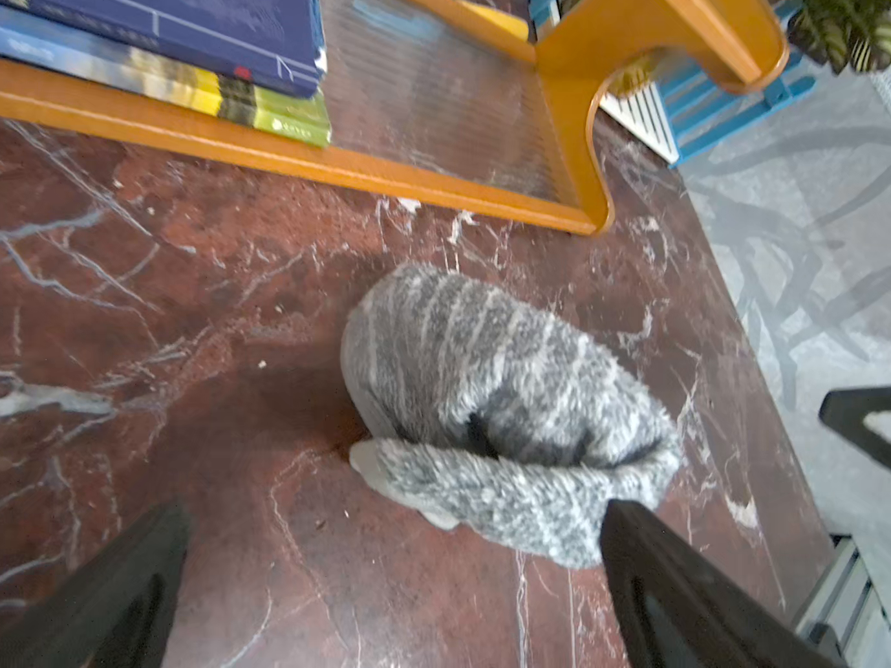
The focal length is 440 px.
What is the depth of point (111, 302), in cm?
16.4
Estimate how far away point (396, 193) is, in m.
0.247
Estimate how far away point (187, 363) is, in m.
0.173
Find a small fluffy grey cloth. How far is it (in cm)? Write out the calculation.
Position in the image: (519, 432)
Edge pixels: (343, 339), (656, 506)
Size in the image = √((656 − 343)² + (506 − 339)²) = 355 px
Physical size ≈ 13.4 cm
Distance from the camera = focal length × physical size ÷ size in the image = 440 × 13.4 ÷ 355 = 16.6 cm
